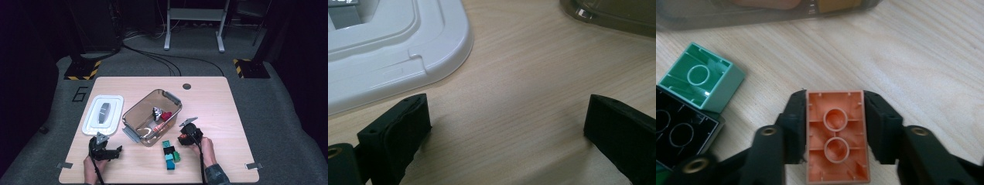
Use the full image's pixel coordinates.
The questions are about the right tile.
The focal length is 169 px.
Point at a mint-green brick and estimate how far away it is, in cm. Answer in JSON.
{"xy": [700, 79], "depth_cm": 10.5}
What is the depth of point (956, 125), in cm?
11.3
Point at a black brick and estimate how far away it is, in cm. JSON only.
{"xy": [679, 135], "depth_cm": 9.1}
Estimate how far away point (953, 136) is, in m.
0.111
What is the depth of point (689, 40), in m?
0.130
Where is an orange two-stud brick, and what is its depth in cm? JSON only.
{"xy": [836, 153], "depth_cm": 8.3}
